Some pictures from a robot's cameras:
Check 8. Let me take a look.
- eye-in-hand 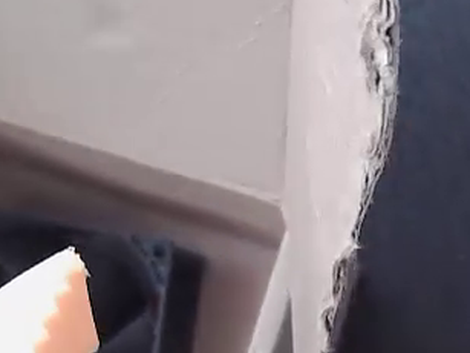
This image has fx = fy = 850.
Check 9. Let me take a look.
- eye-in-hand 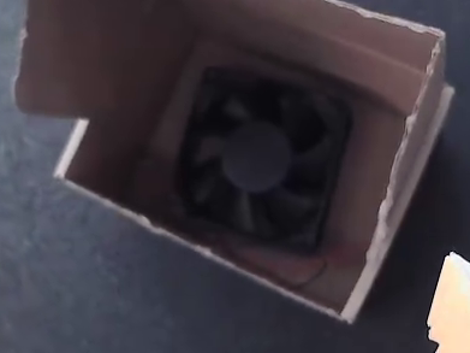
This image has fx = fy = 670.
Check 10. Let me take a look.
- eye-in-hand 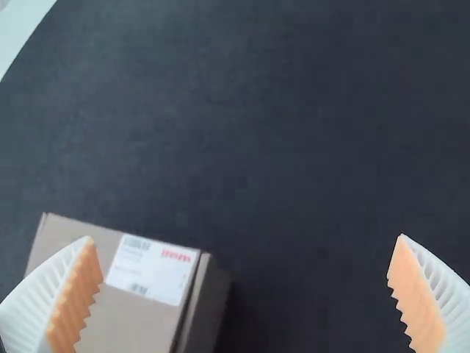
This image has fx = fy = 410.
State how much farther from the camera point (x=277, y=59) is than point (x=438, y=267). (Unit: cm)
~38.2 cm
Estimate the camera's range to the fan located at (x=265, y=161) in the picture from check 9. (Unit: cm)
~38.4 cm
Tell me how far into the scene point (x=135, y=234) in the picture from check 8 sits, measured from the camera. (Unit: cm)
~30.3 cm
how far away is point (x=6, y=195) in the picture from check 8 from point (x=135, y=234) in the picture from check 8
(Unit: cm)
~6.0 cm
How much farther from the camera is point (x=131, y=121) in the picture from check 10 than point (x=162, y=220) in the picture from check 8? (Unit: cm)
19.3 cm
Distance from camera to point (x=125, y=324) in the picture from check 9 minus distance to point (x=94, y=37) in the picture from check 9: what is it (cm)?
~9.8 cm
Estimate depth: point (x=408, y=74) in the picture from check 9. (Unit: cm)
~31.4 cm
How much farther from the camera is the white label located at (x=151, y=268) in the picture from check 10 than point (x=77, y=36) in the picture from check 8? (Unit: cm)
10.0 cm
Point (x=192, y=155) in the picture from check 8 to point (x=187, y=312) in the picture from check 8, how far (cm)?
~8.7 cm
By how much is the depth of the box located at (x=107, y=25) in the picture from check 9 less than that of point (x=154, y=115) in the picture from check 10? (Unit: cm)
16.7 cm
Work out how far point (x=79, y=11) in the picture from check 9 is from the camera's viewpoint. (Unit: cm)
~29.6 cm
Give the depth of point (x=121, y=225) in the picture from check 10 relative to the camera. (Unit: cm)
~43.4 cm
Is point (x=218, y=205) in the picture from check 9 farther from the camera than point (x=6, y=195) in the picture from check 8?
Yes
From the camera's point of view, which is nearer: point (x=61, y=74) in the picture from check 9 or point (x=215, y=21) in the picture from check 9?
Point (x=61, y=74) in the picture from check 9
